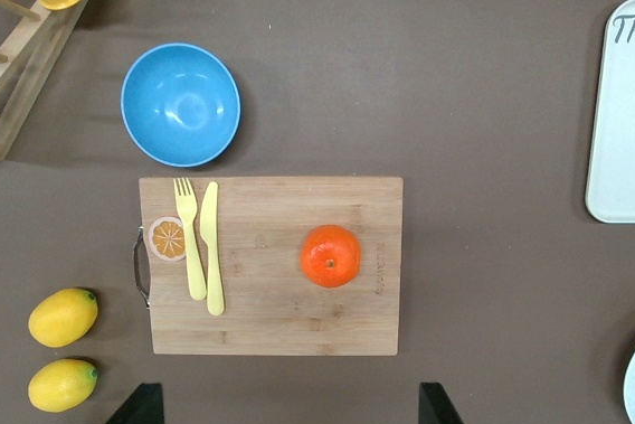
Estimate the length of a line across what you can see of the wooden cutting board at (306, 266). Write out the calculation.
Actual size ≈ 32.5 cm
Edges: (149, 266), (400, 266)
Size in pixels = 400 − 149 = 251 px
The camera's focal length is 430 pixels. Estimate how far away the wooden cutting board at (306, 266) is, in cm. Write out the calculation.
Depth = focal length × actual size / size in pixels = 430 × 32.5 / 251 = 55.7 cm
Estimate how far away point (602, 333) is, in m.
0.583
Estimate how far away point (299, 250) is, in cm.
55.5
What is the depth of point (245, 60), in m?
0.525
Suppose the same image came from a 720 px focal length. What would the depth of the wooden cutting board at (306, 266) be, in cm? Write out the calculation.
Depth = focal length × actual size / size in pixels = 720 × 32.5 / 251 = 93.2 cm
